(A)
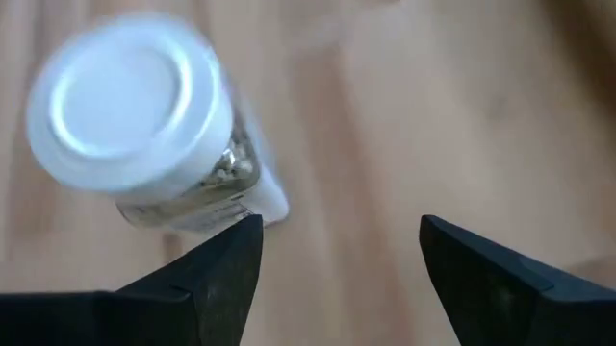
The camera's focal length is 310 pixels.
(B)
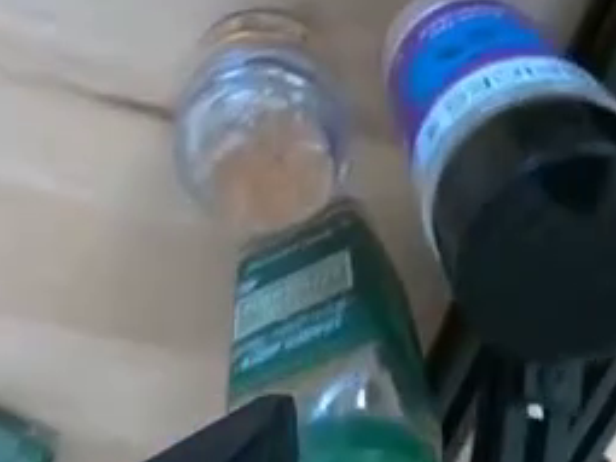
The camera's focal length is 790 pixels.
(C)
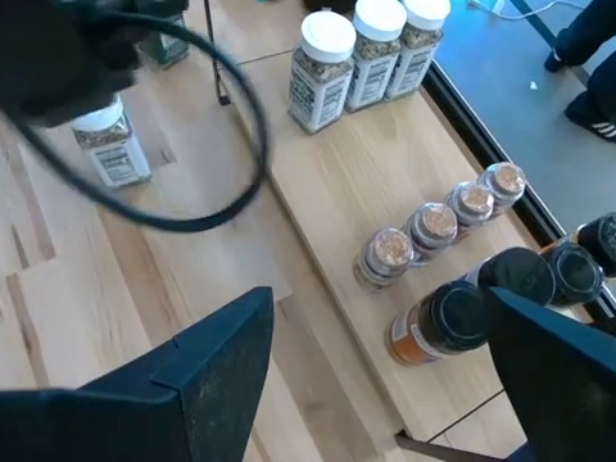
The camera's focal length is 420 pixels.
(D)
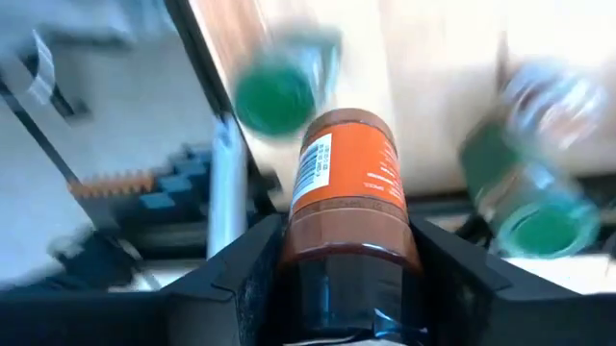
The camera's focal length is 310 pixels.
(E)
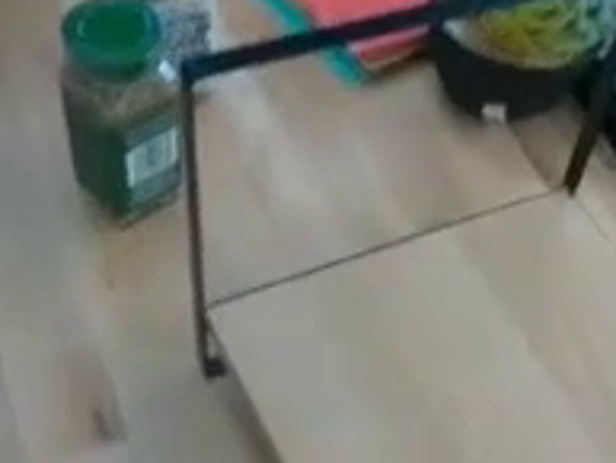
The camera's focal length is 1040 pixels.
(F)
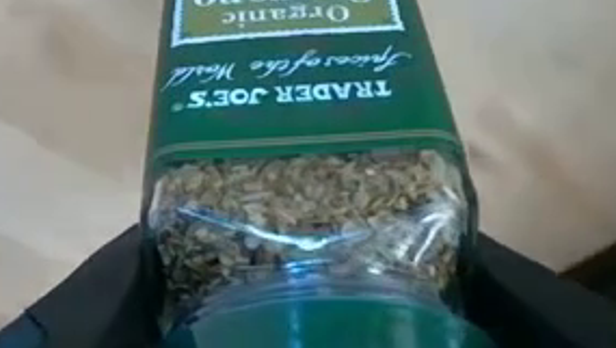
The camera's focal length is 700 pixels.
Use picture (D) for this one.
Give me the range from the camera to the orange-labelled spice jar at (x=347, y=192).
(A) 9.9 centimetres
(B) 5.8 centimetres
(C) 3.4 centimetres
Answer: (A)
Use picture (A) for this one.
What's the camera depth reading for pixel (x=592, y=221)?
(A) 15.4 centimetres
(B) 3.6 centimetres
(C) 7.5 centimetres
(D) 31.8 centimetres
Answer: (A)
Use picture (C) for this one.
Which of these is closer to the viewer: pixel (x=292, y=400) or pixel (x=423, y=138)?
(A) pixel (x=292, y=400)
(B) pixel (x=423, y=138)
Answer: (A)
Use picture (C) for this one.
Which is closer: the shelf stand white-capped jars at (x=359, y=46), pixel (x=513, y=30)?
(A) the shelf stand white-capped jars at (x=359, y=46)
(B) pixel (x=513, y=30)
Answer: (A)
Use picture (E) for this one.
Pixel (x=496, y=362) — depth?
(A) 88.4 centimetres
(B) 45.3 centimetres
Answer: (B)
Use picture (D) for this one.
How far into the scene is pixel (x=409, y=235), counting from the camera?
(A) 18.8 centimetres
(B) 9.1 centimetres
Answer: (B)
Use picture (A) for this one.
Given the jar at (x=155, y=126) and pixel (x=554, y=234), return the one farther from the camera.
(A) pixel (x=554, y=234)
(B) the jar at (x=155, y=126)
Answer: (A)
